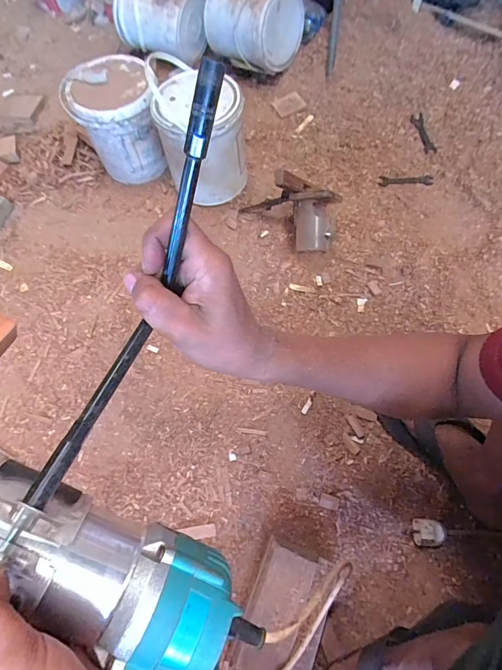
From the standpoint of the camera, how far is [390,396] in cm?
35.4

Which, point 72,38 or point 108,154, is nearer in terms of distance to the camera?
point 108,154

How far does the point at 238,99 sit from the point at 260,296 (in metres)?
0.394

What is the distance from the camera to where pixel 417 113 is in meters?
1.074

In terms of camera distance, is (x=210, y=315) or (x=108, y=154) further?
(x=108, y=154)

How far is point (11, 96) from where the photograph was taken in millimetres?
1215

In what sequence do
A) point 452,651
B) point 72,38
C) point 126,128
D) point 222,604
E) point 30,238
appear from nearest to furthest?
1. point 222,604
2. point 452,651
3. point 126,128
4. point 30,238
5. point 72,38

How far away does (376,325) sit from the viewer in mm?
782

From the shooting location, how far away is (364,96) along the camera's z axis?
3.639 feet

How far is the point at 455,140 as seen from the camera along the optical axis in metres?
1.035

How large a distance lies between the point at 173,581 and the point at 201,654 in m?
0.039

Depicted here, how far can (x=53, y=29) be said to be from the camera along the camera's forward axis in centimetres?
140.0

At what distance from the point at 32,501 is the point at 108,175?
39.15 inches

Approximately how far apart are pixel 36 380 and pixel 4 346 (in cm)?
54.8

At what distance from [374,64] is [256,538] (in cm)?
127.3

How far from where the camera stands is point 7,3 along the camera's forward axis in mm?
1592

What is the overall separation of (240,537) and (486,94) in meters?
1.319

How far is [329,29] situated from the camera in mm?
1149

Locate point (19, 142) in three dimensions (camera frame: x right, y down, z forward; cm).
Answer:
(-65.0, -53.8, 109.6)

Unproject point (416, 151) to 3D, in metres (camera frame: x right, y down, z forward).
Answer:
(0.430, -0.475, 1.013)

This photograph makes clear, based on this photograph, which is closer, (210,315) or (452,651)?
(210,315)

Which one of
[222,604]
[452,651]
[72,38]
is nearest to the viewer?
[222,604]

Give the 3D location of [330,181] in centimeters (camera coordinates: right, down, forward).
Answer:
(19.8, -38.3, 97.5)
